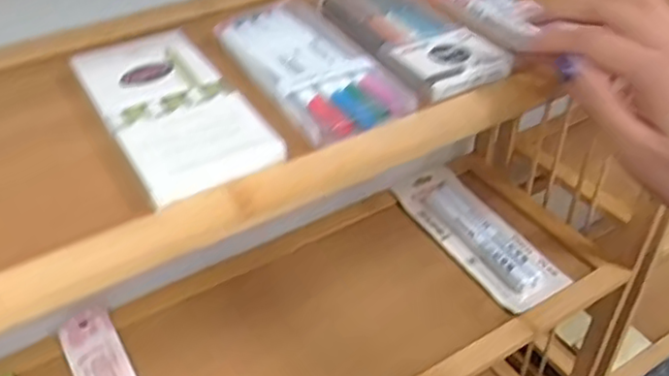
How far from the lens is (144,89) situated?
1.214ft

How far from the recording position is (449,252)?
662 mm

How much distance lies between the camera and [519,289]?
62.0 centimetres

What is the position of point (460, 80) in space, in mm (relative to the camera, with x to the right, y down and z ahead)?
(72, -62, 378)

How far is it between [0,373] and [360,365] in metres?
0.301

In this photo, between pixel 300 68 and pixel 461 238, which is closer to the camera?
pixel 300 68

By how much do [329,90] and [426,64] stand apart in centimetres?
6.1

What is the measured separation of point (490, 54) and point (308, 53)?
0.108 metres

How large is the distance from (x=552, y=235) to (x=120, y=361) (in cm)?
43.5

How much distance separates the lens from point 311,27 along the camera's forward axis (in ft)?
1.393

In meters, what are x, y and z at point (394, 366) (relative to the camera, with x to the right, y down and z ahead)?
(0.050, 0.151, 0.554)

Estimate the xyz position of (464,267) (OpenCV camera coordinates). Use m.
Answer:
(0.128, 0.078, 0.644)

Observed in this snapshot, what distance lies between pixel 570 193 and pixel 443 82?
1.389 feet

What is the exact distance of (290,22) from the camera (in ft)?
1.404

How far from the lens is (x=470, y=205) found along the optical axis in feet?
2.282

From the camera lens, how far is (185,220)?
29.5 centimetres

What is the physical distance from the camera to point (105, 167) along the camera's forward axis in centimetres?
33.5

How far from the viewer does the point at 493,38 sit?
43.5 cm

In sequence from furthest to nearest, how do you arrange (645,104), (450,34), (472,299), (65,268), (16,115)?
(472,299)
(450,34)
(16,115)
(645,104)
(65,268)

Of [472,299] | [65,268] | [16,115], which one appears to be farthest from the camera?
[472,299]

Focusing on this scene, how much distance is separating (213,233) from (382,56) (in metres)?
0.167

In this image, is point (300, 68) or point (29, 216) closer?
point (29, 216)

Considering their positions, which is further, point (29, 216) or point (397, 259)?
point (397, 259)
